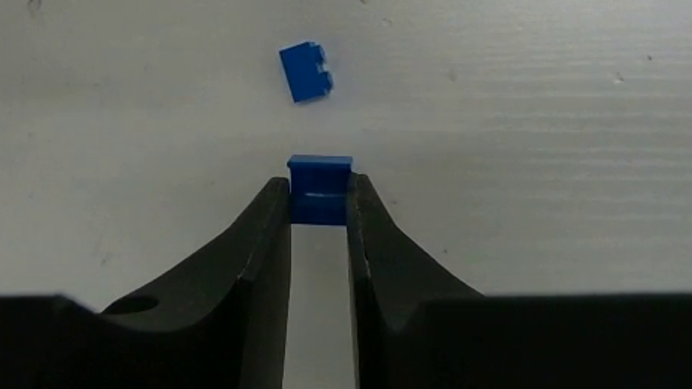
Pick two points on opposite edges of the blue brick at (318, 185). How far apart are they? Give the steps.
Physical size: about 1.7 cm
Edge pixels: (316, 224), (320, 157)
Size in the image = sqrt((320 - 316)^2 + (224 - 157)^2) = 67 px
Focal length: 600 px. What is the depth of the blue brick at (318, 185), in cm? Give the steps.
Distance from the camera = focal length * physical size / size in the image = 600 * 1.7 / 67 = 15.2 cm
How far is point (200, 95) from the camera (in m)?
0.186
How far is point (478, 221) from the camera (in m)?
0.171
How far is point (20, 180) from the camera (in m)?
0.202
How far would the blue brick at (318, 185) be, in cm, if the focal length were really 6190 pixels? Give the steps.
Distance from the camera = focal length * physical size / size in the image = 6190 * 1.7 / 67 = 157.1 cm
